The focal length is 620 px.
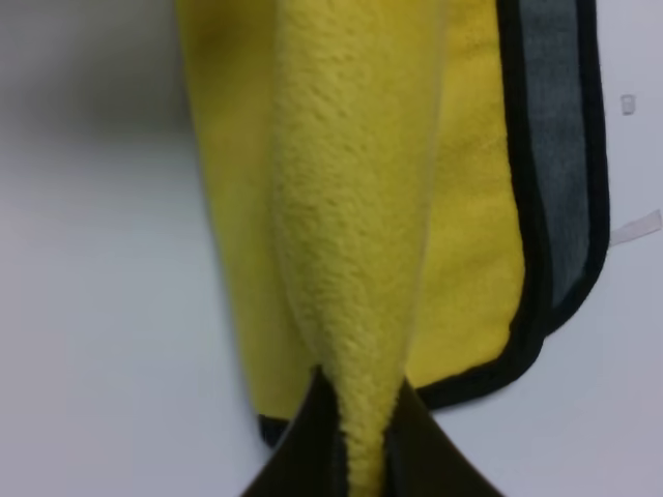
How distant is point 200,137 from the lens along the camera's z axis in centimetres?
21.2

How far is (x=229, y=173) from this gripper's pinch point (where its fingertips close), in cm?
11.3

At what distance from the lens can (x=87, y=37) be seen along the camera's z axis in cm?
21.4

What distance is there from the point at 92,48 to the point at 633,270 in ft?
0.710

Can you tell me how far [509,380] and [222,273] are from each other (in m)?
0.115

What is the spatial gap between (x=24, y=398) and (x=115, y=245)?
6.1 centimetres

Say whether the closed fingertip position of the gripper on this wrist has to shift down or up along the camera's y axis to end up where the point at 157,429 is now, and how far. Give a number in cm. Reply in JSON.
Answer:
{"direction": "down", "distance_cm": 3.3}

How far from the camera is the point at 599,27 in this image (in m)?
0.240

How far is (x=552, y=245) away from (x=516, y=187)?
26mm

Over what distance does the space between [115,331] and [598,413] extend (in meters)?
0.166

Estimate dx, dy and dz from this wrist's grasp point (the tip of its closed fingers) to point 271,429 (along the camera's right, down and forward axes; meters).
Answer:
(-0.025, 0.032, 0.102)

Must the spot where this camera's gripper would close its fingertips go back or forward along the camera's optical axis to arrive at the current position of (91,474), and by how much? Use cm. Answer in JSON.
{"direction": "back", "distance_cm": 2.3}

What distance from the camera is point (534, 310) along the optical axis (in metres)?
0.237

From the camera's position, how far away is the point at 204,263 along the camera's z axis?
22.4cm

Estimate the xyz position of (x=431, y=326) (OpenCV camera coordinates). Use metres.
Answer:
(0.037, 0.027, 0.227)

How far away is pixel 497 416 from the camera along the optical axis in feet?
0.796

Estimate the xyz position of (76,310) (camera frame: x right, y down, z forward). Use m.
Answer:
(-0.088, 0.020, 0.219)

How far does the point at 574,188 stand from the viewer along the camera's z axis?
24.0cm

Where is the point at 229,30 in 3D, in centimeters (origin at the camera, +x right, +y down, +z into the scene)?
(-3.2, -7.2, 20.4)

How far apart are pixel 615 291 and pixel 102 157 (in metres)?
0.199

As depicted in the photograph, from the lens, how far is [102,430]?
10.1 cm

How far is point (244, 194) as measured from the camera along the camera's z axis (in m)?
0.208
